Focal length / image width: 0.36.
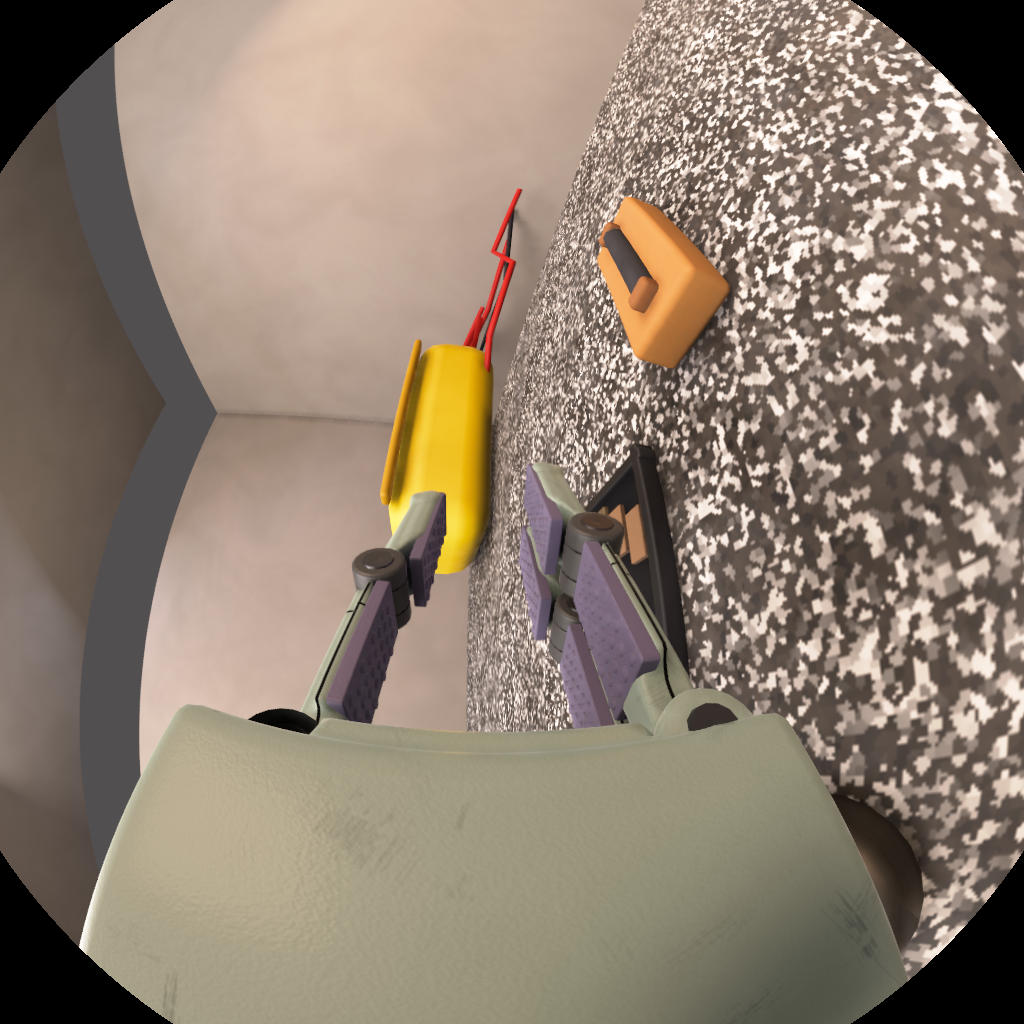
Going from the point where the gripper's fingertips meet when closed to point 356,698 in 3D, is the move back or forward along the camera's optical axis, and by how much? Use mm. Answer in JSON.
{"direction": "back", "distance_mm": 70}

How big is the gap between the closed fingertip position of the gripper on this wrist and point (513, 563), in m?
0.44

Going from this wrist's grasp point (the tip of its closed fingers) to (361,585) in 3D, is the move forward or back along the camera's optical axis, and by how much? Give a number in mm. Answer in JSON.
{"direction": "back", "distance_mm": 41}

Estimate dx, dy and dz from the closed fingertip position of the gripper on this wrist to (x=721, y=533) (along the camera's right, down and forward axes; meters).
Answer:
(0.106, 0.001, 0.021)

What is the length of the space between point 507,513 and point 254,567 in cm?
156.2

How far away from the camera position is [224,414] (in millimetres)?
1816

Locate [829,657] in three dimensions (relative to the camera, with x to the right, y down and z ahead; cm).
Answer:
(10.6, 4.9, 8.5)

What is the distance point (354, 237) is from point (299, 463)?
1.24 metres

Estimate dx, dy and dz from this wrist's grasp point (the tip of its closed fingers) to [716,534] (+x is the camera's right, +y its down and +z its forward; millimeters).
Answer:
(105, 2, 24)

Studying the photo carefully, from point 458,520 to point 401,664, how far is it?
108.5cm

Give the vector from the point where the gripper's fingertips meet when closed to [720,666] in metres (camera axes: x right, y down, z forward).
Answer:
(0.103, 0.060, 0.007)

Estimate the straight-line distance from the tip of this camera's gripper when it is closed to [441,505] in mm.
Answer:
19

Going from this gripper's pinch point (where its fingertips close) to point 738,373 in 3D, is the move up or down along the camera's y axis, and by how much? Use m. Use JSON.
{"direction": "up", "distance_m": 0.073}

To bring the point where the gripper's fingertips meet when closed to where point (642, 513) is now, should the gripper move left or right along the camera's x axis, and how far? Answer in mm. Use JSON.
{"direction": "right", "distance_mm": 82}

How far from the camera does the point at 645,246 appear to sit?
16.7 cm

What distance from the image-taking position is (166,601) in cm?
128.5

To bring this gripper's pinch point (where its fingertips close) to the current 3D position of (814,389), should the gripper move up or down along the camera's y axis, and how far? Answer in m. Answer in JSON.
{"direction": "up", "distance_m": 0.054}

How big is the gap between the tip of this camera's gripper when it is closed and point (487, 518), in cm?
68.7

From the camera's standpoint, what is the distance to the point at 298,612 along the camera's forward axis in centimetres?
148.9

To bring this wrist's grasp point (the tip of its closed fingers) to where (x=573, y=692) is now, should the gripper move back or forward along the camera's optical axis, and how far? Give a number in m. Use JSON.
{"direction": "back", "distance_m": 0.043}
